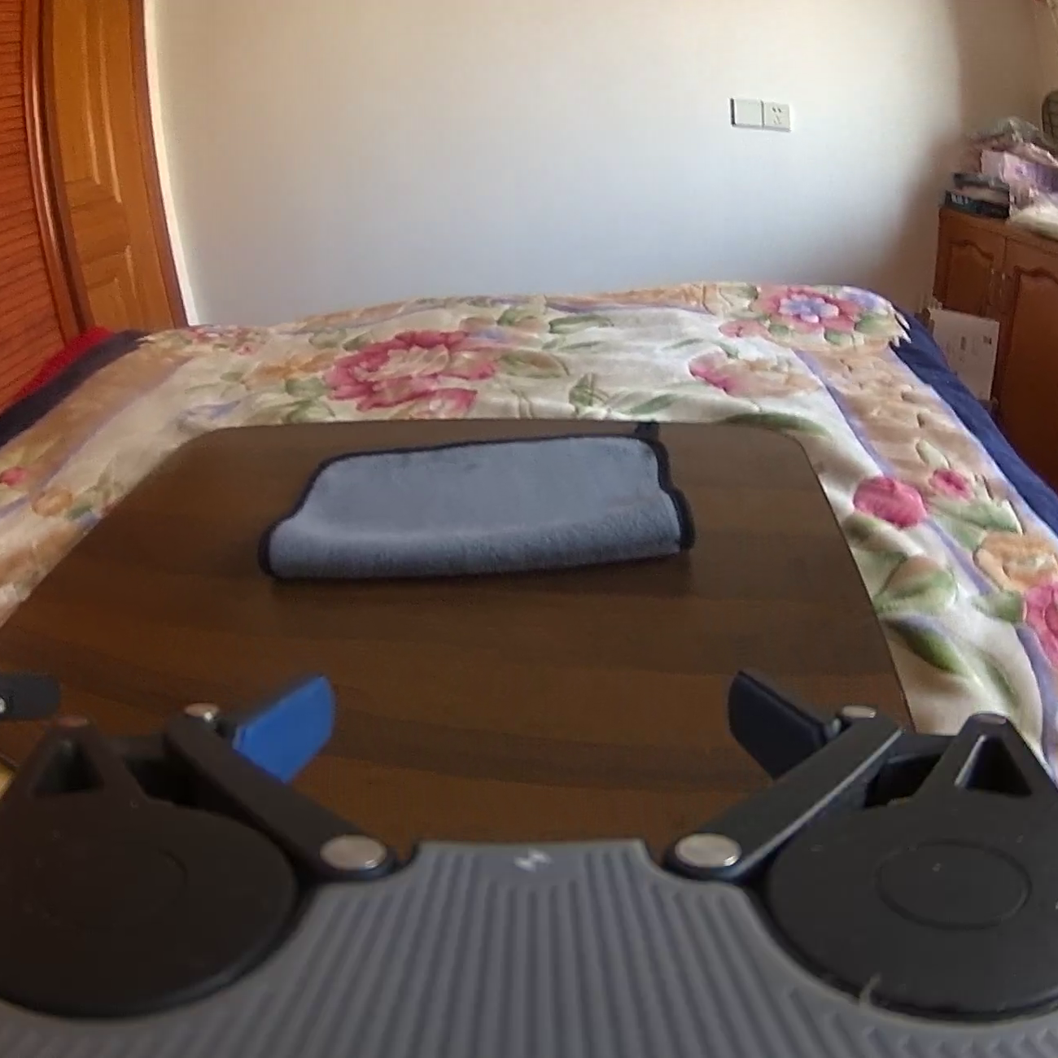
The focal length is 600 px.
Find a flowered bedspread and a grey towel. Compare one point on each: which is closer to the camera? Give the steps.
Flowered bedspread: at (991, 618), depth: about 31.1 cm
Grey towel: at (553, 501), depth: about 41.3 cm
Comparison: 31.1 < 41.3
Answer: flowered bedspread
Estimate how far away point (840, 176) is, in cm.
124.2
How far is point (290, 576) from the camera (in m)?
0.36
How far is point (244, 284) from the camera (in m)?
1.65
